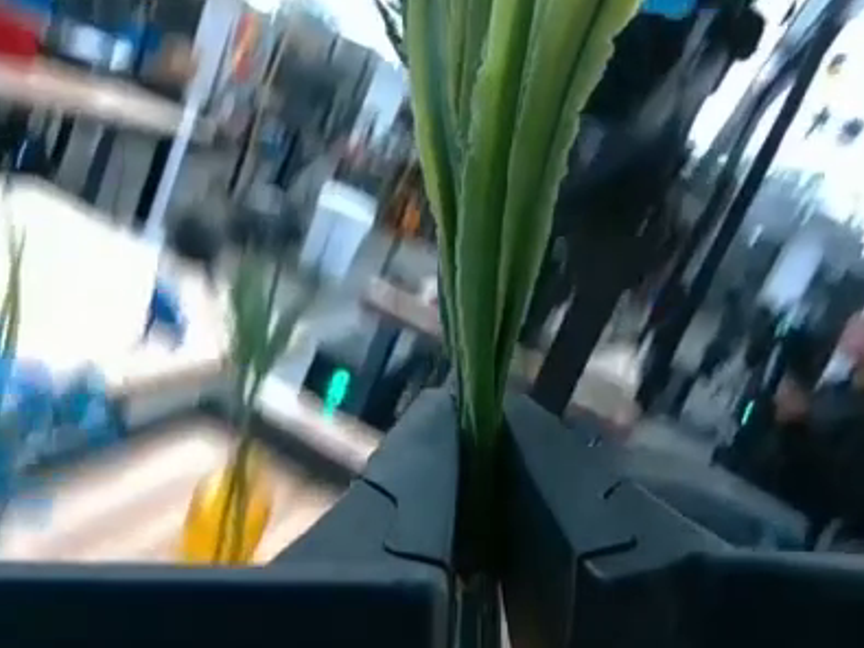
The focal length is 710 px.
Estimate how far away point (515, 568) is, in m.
0.081
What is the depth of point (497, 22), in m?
0.093
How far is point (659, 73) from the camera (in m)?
0.367
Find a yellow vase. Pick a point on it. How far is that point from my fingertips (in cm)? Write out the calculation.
Where the fingertips would meet: at (473, 428), depth ≈ 11.0 cm
Yellow vase: at (230, 508), depth ≈ 56.4 cm
Ahead = object depth - fingertip depth = 56.4 - 11.0 = 45.4 cm
Right of the fingertips ≈ -15.1 cm
Down from the fingertips ≈ 14.4 cm
Distance = sqrt(ahead^2 + right^2 + down^2) = sqrt(45.4^2 + (-15.1)^2 + 14.4^2) = 50.0 cm
